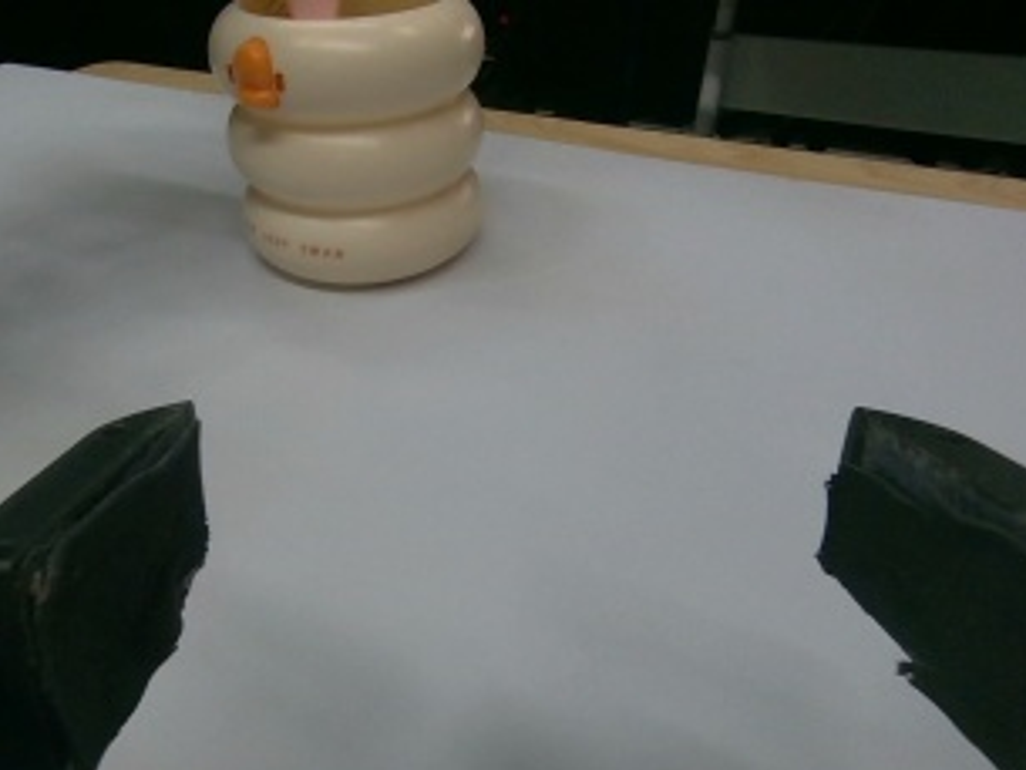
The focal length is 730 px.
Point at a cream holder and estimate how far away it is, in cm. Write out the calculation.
Position in the image: (354, 126)
Edge pixels: (230, 142), (479, 142)
Size in pixels = 479 − 230 = 249 px
Physical size ≈ 9.5 cm
Depth = focal length × physical size / size in pixels = 730 × 9.5 / 249 = 27.9 cm
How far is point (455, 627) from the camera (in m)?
0.176
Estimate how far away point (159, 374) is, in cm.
25.7
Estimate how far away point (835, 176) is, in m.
0.414
